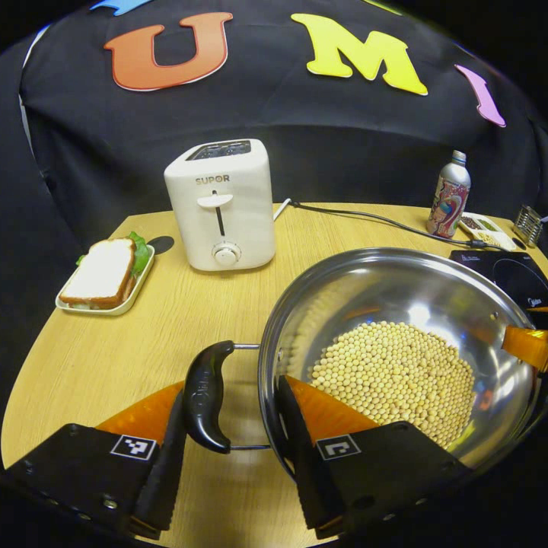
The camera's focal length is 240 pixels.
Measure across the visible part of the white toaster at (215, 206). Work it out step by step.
True size ≈ 10.5 cm
Endpoints: (174, 211), (272, 200)
Apparent size = √((272 − 174)² + (211 − 200)²) = 99 px
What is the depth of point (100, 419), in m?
0.159
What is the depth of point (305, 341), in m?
0.179
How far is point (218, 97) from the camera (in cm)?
36.4
